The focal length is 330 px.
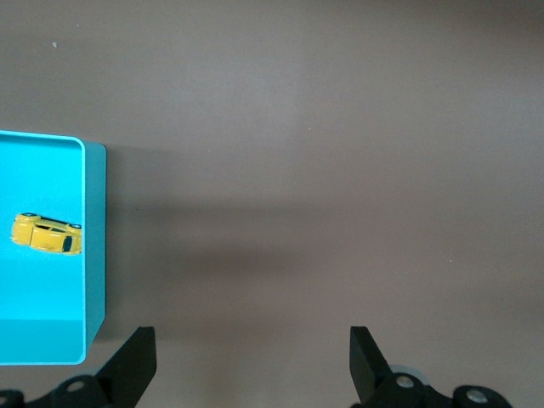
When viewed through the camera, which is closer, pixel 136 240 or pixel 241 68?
pixel 241 68

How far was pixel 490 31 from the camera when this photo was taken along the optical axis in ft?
1.80

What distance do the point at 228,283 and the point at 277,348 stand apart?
0.534 feet

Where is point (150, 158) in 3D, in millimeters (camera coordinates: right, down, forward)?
(-197, -78, 523)

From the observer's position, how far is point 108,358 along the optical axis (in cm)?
58.6

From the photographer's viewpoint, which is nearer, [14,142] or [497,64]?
[14,142]

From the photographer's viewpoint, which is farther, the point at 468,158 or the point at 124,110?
the point at 468,158

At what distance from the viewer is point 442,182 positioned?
1.947 feet

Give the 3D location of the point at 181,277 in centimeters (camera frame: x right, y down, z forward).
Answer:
(-16.1, 12.1, 57.0)

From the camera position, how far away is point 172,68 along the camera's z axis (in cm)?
49.9

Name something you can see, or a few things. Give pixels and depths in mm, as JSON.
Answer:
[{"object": "bin", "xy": [94, 255], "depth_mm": 485}, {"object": "car", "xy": [48, 234], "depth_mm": 493}]

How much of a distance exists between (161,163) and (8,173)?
0.23 metres

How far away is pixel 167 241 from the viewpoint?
55.4cm

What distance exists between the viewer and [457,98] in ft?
1.85

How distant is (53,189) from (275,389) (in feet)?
1.76

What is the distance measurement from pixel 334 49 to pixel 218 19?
18.4cm

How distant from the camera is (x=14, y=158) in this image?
19.61 inches

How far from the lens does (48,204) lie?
519 millimetres
